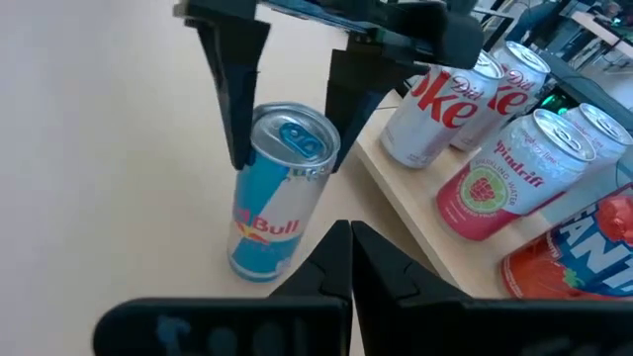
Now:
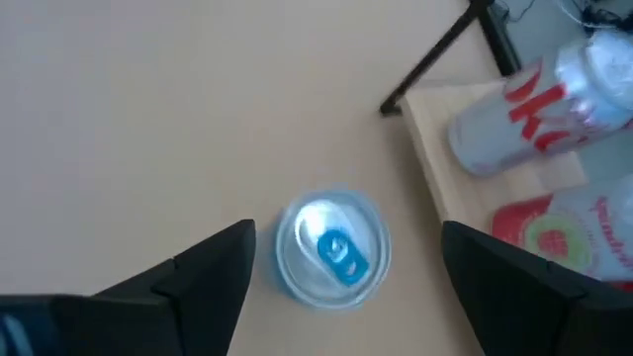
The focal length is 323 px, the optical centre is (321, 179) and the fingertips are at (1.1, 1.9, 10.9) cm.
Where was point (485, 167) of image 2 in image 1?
[418, 157]
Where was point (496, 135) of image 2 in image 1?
[415, 126]
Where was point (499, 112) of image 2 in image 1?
[412, 107]
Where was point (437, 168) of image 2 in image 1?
[387, 177]
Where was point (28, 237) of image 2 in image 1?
out of view
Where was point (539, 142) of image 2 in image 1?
[446, 120]
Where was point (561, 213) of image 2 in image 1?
[479, 165]
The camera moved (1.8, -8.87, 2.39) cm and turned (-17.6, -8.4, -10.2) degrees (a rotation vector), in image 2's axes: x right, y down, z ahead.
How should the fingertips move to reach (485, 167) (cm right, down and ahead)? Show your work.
Same point in image 1: (418, 157)
Lens distortion: small
With the camera's turn undone = (418, 157) rotated by (17.6, 8.4, 10.2) degrees = (493, 73)
Shift in y = 73 - 167 = -94 px
Pixels from centre = 73 - 179 = -106 px
Depth = (focal length · move down - pixels from centre · move ahead) / shift = (323 · (-8.87) - (-106) · 2.39) / (-94) = (-2865.01 - (-253.34)) / (-94) = -2611.67 / (-94) = 27.8 cm
Right of the camera = (x - centre x) · depth / focal length = (485 - 321) · 27.8 / 323 = 14.1 cm
Down from the camera = (y - centre y) · depth / focal length = (167 - 179) · 27.8 / 323 = -1.0 cm
From the fingertips = (right, down, depth) - fingertips = (14.1, -1.0, 27.8) - (1.1, 1.9, 10.9) = (13.0, -2.9, 16.9) cm
Would the fingertips close on that exact spot? no
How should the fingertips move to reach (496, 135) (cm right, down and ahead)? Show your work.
Same point in image 1: (415, 126)
Lens distortion: small
With the camera's turn undone = (415, 126) rotated by (17.6, 8.4, 10.2) degrees = (501, 35)
Shift in y = 35 - 135 = -100 px
Pixels from centre = 35 - 179 = -144 px
Depth = (focal length · move down - pixels from centre · move ahead) / shift = (323 · (-8.87) - (-144) · 2.39) / (-100) = (-2865.01 - (-344.16)) / (-100) = -2520.85 / (-100) = 25.2 cm
Right of the camera = (x - centre x) · depth / focal length = (496 - 321) · 25.2 / 323 = 13.7 cm
Down from the camera = (y - centre y) · depth / focal length = (135 - 179) · 25.2 / 323 = -3.4 cm
From the fingertips = (right, down, depth) - fingertips = (13.7, -3.4, 25.2) - (1.1, 1.9, 10.9) = (12.6, -5.3, 14.3) cm
Would the fingertips close on that exact spot? no
